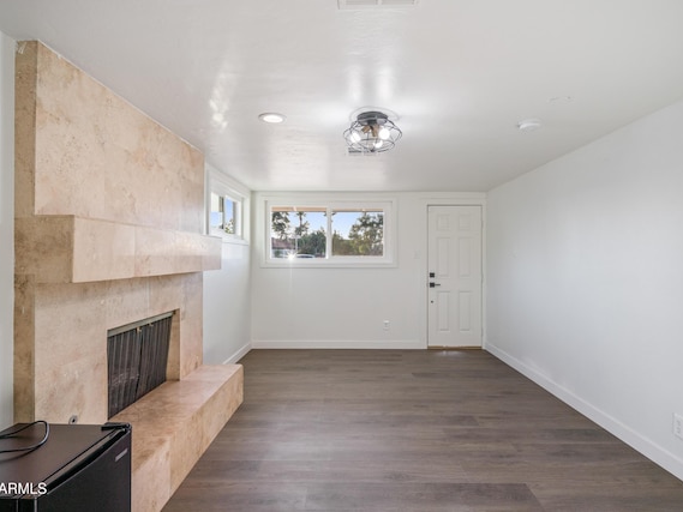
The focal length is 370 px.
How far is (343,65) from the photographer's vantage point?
1.78 metres

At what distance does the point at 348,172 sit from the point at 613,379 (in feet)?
9.81

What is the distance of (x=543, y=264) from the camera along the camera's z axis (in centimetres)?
384

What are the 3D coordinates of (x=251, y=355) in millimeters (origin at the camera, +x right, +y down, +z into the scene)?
(-1213, 1344, 5069)

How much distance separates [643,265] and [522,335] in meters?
1.98

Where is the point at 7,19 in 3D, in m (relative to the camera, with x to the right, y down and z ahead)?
(-1.30, -0.92, 1.47)

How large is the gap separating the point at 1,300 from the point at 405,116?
2295 millimetres

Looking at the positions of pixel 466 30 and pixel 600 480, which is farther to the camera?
pixel 600 480

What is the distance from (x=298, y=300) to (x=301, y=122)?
329 centimetres

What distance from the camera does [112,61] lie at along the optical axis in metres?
1.78

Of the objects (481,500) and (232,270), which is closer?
(481,500)

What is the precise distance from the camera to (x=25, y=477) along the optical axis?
44.5 inches

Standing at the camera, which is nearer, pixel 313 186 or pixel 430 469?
pixel 430 469

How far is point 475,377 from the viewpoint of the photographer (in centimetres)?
416

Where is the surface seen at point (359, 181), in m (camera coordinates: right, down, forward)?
(0.22, -0.92, 4.64)

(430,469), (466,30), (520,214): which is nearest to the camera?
(466,30)

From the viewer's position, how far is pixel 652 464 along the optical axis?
2.39 meters

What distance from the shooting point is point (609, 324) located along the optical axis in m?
2.85

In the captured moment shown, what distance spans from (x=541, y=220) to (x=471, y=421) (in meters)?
2.17

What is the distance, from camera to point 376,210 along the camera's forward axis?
18.3ft

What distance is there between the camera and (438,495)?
6.86 feet

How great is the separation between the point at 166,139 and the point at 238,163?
3.49ft

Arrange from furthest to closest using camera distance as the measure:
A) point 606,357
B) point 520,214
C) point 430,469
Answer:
point 520,214 → point 606,357 → point 430,469
